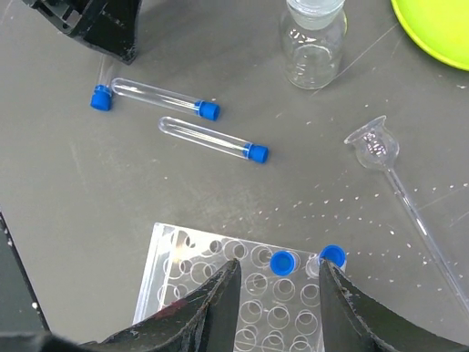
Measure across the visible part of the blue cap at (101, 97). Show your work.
Physical size ~ 2.0 cm
Edges: (101, 85), (101, 110)
Size in pixels = 110 - 85 = 25 px
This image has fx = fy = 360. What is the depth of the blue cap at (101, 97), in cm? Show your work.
Distance = focal length * physical size / size in pixels = 360 * 2.0 / 25 = 28.8 cm
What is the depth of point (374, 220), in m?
0.273
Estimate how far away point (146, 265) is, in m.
0.274
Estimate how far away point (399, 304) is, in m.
0.267
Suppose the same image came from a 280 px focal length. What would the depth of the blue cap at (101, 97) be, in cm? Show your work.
Distance = focal length * physical size / size in pixels = 280 * 2.0 / 25 = 22.4 cm
